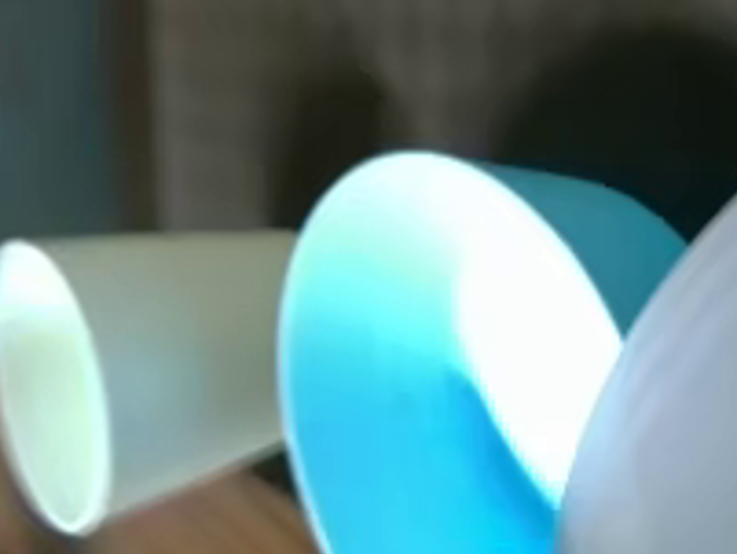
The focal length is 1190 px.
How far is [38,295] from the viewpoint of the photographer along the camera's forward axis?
1.052ft

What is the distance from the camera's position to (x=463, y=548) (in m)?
0.286

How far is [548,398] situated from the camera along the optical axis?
0.918 ft

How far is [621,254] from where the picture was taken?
210 millimetres

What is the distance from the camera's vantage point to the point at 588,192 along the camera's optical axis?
233 mm

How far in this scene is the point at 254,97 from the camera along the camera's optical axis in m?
0.371

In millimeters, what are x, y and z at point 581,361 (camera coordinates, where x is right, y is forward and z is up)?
(48, 266, -19)

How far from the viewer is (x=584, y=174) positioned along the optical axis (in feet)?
0.844

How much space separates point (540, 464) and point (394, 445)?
36mm

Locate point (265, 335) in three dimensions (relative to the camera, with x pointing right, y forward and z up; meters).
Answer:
(-0.026, 0.319, -0.015)

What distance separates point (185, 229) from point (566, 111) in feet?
0.648

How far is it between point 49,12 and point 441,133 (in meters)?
0.184

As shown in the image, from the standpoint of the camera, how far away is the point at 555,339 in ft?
0.891

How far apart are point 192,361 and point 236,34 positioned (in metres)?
0.119

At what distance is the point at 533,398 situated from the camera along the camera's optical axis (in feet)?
0.931

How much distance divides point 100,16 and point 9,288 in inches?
5.42

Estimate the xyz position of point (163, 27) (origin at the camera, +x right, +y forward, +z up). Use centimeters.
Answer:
(-6.8, 41.3, 8.5)
